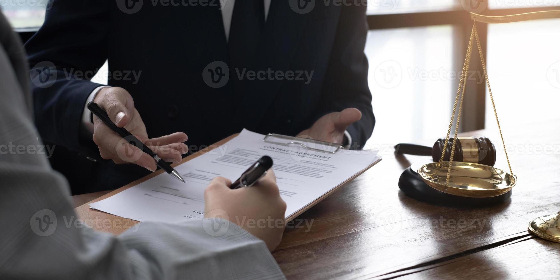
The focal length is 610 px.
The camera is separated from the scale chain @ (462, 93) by 67 cm.
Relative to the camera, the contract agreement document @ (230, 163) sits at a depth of 69 cm.
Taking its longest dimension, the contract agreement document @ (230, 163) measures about 31 cm.
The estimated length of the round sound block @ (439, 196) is 12 cm.
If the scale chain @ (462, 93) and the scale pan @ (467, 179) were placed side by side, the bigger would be the scale chain.
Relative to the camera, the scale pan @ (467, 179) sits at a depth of 64 cm.
